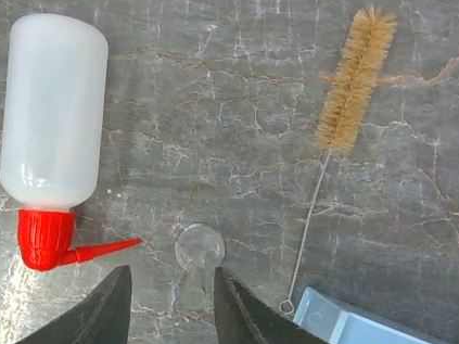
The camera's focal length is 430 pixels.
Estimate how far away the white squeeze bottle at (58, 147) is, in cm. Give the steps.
Actual span ≈ 14.8 cm
Edges: (37, 15), (78, 262)
Span in pixels = sqrt((78 - 37)^2 + (262 - 15)^2) = 250 px
Distance = focal length * actual span / span in pixels = 430 * 14.8 / 250 = 25.5 cm
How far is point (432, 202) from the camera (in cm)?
28.1
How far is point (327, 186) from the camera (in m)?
0.285
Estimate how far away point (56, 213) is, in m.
0.254
